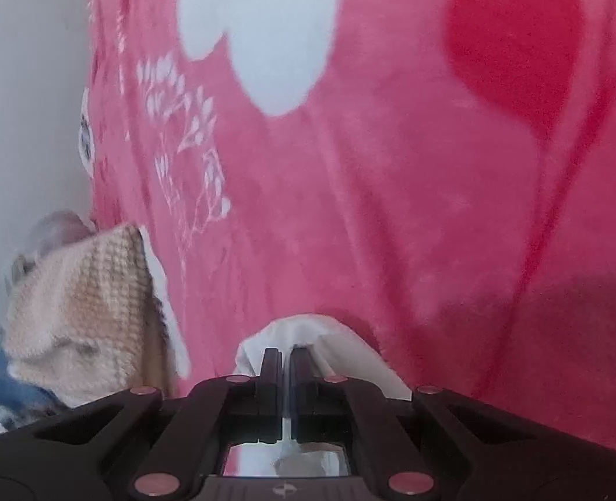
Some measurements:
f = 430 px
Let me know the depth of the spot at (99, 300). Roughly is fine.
21 inches.
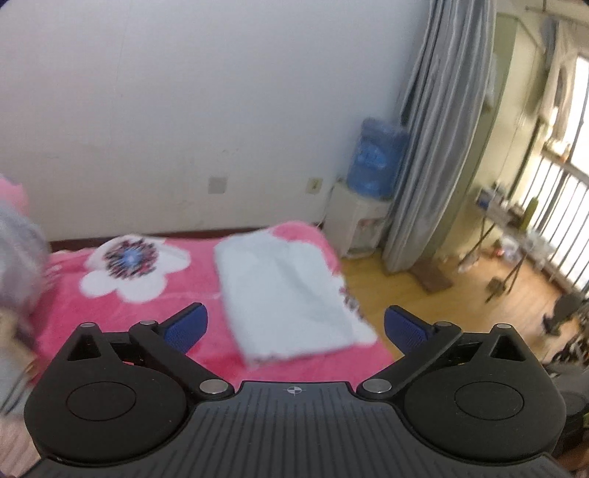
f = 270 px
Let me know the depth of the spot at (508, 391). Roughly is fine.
2 inches.
